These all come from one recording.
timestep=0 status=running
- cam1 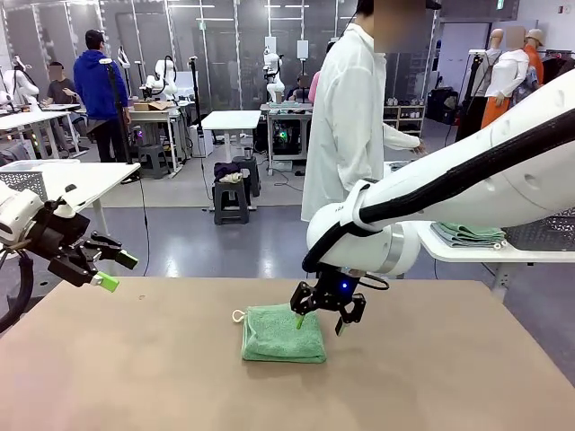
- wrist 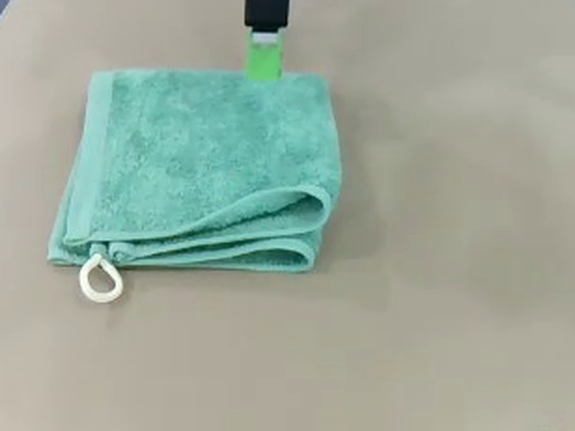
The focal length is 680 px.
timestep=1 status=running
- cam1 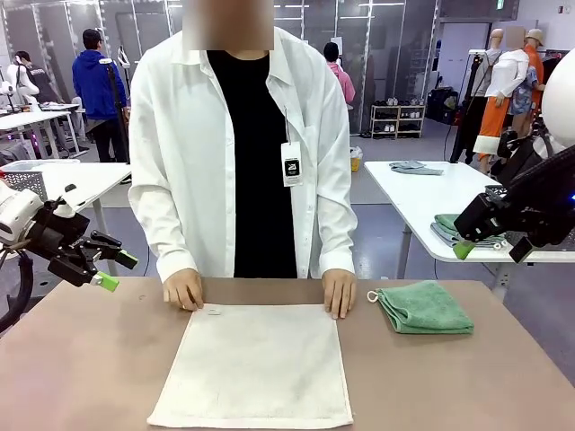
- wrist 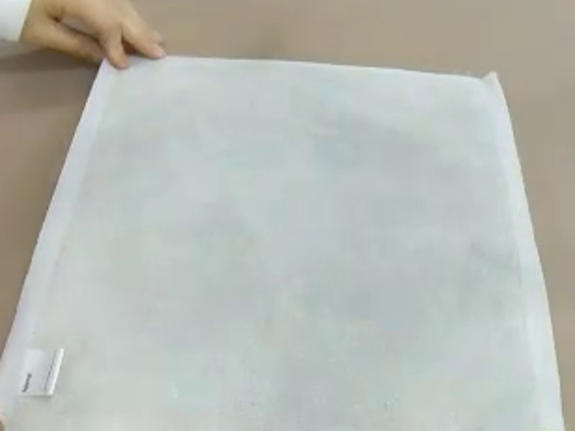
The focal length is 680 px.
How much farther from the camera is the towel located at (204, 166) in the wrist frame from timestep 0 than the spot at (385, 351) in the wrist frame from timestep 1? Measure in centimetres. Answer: 9.0 cm
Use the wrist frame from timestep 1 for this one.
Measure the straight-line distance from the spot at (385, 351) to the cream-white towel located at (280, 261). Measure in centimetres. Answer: Approximately 9.0 cm
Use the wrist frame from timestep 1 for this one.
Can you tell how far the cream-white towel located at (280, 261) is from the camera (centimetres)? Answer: Approximately 43.4 cm
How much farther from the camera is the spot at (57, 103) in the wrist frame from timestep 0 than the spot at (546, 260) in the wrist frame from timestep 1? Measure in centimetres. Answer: 8.9 cm
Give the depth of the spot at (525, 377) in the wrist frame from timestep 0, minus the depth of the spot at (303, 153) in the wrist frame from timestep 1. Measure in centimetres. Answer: -10.9 cm
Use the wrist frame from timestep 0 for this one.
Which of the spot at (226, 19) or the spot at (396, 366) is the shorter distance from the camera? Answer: The spot at (396, 366)
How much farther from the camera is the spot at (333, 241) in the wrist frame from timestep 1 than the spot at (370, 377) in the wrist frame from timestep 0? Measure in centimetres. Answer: 6.2 cm
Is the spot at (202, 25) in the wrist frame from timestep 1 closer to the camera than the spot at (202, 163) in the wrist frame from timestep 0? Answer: No
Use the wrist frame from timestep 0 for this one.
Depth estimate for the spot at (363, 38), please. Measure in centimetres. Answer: Approximately 58.9 cm
